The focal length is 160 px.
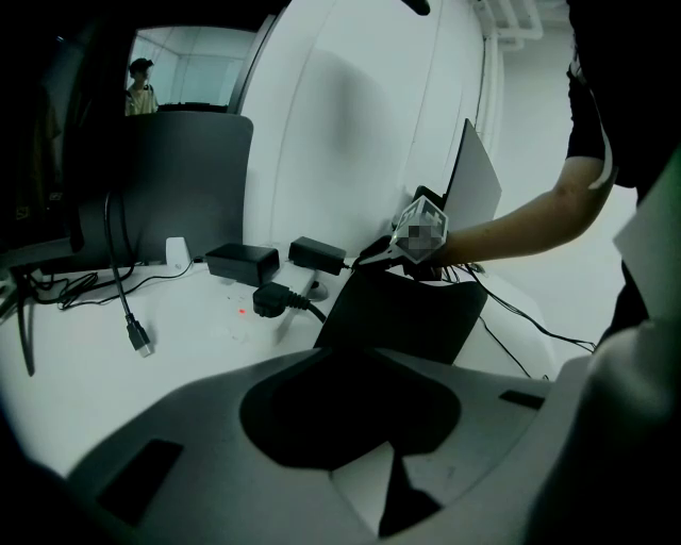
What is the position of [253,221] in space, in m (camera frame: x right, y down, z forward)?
(-0.198, -0.109, 0.323)

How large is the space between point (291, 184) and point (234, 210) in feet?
0.543

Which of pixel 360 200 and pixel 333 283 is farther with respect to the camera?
pixel 360 200

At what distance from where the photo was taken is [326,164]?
363 mm

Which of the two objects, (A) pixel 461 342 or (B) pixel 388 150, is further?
(B) pixel 388 150

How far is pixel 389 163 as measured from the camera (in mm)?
459

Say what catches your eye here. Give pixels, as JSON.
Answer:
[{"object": "mat", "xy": [410, 314]}]

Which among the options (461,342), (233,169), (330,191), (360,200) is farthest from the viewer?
(360,200)

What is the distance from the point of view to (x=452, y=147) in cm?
58.9

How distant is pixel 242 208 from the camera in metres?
0.235

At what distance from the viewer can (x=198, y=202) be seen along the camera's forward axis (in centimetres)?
19.1

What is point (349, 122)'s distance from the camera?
332 millimetres

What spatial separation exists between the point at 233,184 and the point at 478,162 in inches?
25.36

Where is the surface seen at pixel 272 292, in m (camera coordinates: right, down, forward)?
(-0.072, 0.022, 0.157)

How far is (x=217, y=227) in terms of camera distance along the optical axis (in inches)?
8.88

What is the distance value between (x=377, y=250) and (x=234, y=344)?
0.331m

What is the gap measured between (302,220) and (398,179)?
0.373 m

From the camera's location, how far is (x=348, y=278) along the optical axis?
0.334 metres
